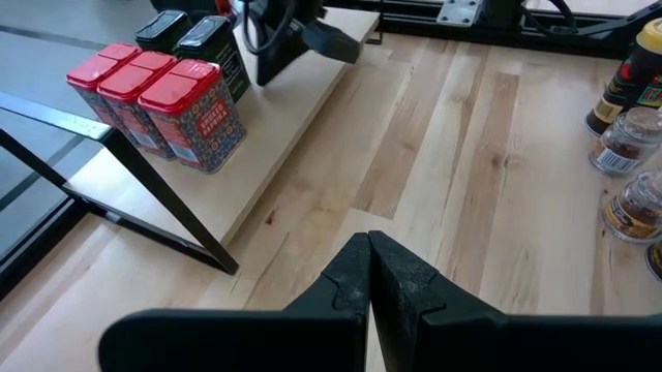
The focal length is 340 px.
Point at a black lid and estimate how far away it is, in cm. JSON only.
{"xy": [212, 25], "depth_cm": 33.4}
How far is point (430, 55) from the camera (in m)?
0.48
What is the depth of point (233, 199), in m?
0.30
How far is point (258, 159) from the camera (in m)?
0.33
